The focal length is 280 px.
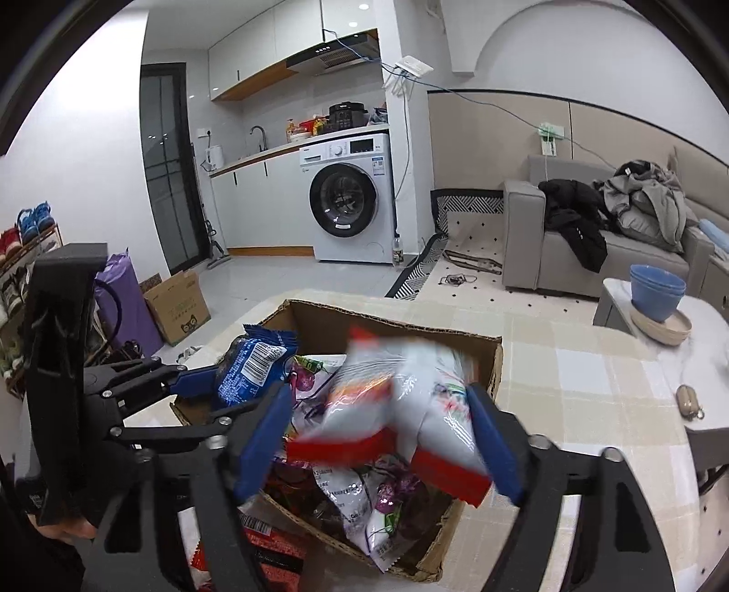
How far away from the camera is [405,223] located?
2037 millimetres

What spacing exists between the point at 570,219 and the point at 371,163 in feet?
4.539

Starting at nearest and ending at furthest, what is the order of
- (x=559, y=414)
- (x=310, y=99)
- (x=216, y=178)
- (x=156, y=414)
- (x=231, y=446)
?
(x=231, y=446), (x=559, y=414), (x=156, y=414), (x=310, y=99), (x=216, y=178)

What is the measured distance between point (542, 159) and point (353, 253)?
1.769 m

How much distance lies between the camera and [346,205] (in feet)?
6.935

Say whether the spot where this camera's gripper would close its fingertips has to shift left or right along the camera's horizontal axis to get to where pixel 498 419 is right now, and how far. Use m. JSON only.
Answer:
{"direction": "right", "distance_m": 0.040}

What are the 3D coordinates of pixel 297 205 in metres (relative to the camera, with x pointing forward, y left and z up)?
(2.282, 0.720, 0.988)

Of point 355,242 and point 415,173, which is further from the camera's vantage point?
point 355,242

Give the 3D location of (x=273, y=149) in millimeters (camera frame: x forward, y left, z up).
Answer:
(2065, 941, 1501)

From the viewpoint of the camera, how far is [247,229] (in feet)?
8.760

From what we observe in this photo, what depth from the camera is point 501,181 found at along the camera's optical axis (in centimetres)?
202.1

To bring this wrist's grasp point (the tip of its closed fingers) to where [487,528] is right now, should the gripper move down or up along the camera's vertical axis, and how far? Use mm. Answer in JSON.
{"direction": "down", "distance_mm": 141}

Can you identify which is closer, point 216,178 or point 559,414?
point 559,414

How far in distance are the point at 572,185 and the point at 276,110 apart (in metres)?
2.899

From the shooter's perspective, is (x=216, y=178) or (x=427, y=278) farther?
(x=216, y=178)

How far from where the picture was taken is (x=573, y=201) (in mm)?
1204

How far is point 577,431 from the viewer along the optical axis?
23.3 cm

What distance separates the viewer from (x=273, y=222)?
8.181 ft

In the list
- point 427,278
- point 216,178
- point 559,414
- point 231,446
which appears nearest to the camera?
point 231,446

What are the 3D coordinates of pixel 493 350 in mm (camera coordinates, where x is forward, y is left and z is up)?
(208, -91, -27)

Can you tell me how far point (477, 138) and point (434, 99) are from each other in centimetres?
51.5

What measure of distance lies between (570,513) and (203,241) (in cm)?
351.2

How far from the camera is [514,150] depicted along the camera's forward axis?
6.028 ft

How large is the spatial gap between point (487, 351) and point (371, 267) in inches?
80.31

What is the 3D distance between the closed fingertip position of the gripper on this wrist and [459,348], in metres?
0.118

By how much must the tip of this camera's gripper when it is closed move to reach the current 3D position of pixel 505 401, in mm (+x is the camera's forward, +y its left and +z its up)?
(160, -145, -62)

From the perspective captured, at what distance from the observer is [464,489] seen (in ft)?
0.314
